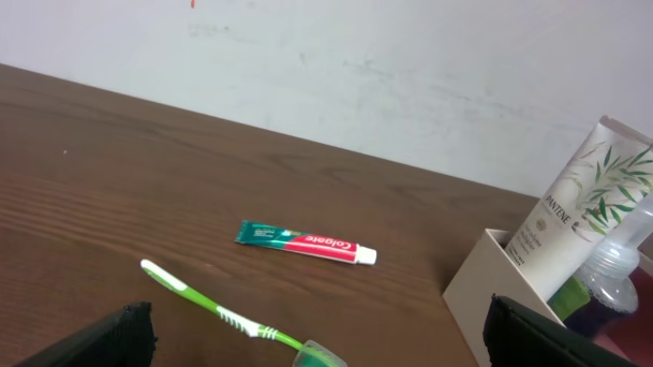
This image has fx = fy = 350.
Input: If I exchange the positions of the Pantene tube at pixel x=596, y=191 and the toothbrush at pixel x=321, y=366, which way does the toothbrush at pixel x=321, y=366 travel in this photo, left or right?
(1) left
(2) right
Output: 2
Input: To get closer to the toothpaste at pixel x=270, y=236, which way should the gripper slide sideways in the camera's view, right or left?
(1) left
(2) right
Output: 1
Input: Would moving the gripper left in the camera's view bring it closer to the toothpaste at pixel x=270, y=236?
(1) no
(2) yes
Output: 2
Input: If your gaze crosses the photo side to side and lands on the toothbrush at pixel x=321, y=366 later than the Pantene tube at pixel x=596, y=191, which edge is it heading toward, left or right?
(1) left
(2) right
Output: 1
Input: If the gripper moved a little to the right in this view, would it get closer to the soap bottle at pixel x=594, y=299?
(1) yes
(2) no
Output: 1
